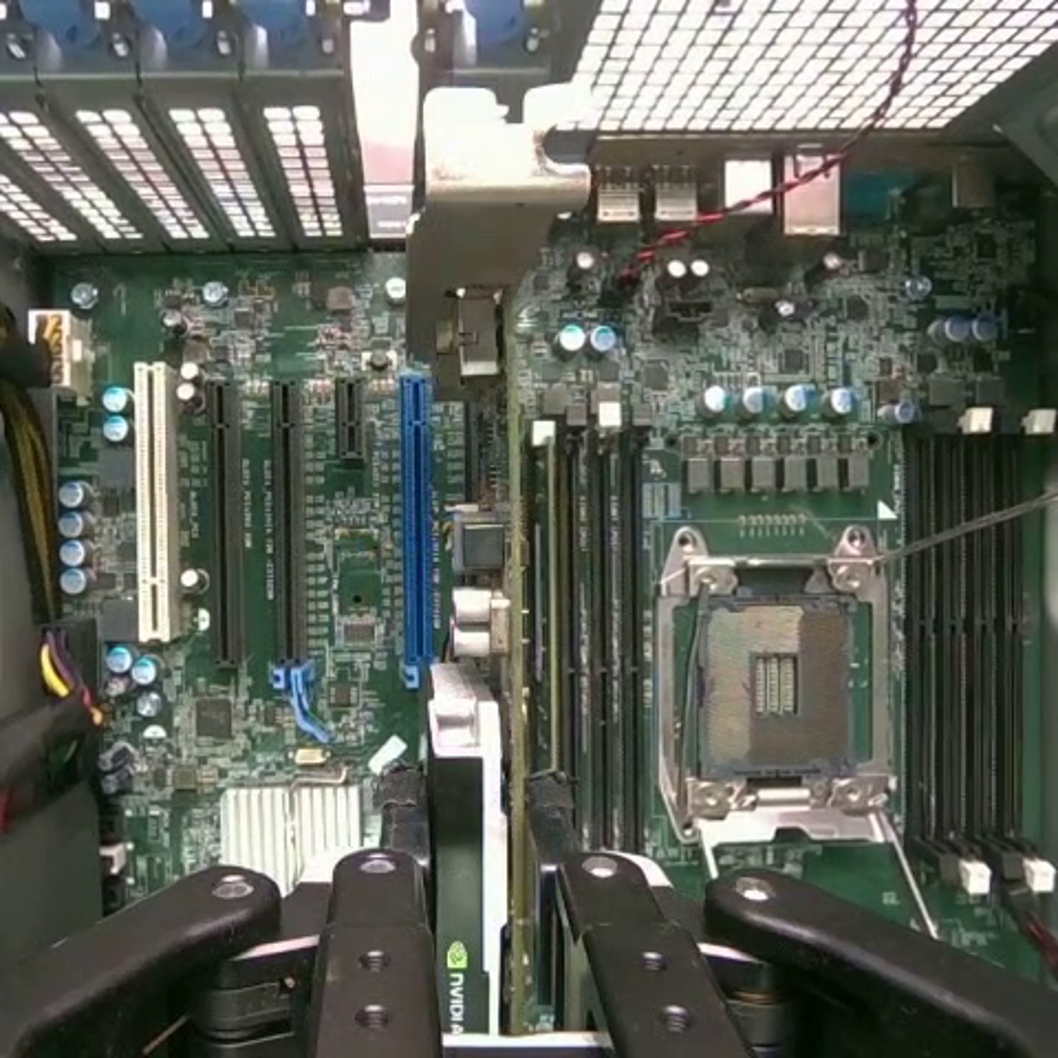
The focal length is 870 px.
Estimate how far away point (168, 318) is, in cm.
27.0
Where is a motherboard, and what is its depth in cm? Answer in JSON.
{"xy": [267, 728], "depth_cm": 27.9}
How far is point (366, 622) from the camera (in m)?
0.28
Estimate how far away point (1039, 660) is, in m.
0.28
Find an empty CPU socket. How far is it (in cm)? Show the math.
Position in the image: (772, 684)
Edge pixels: (770, 549), (779, 802)
Apparent span = √((779 - 770)² + (802 - 549)²) = 253 px
Real span ≈ 8.2 cm
Depth = focal length · real span / apparent span = 870 · 8.2 / 253 = 28.2 cm
